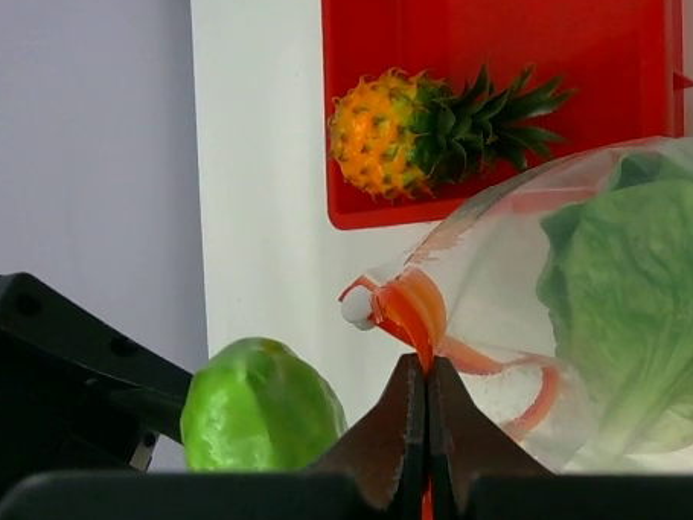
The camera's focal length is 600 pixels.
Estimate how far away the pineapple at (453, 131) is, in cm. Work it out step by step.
Physical size ≈ 16.0 cm
Edges: (331, 137), (540, 127)
Size in the image = sqrt((540 - 331)^2 + (137 - 127)^2) = 209 px
Depth = focal length * physical size / size in the image = 600 * 16.0 / 209 = 45.9 cm
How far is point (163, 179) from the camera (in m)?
0.845
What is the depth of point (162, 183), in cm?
84.3
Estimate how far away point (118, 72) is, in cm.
80.0
